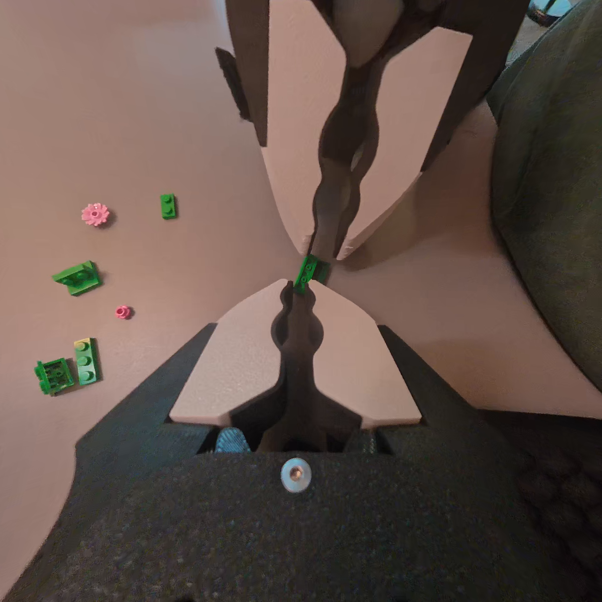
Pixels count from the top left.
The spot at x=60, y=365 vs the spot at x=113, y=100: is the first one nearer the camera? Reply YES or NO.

YES

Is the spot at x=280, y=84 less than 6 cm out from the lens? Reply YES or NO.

NO

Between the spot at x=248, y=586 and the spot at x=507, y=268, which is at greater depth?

spot at x=507, y=268

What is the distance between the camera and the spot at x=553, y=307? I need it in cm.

14.7

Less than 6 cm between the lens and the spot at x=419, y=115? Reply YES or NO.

NO

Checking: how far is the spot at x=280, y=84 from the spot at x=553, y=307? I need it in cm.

18.3

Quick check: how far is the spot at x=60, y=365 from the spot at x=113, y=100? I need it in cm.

18.4

